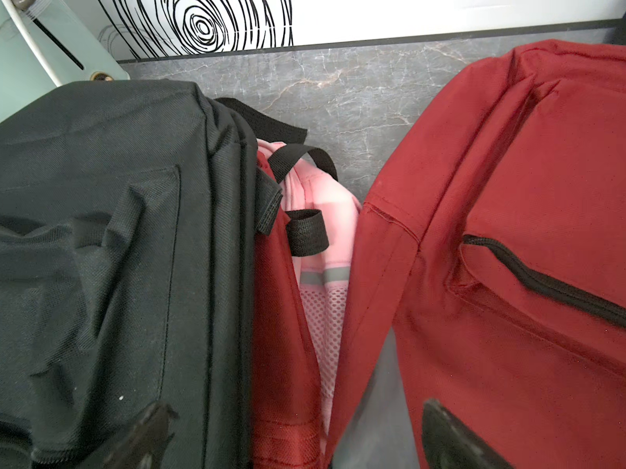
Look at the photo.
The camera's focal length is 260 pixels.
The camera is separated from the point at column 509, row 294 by 184 millimetres.
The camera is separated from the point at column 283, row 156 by 225 millimetres.
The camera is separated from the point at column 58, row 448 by 123 millimetres.
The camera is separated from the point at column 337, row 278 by 186 millimetres.
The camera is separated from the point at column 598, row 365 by 176 millimetres.
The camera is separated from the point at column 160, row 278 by 150 millimetres.
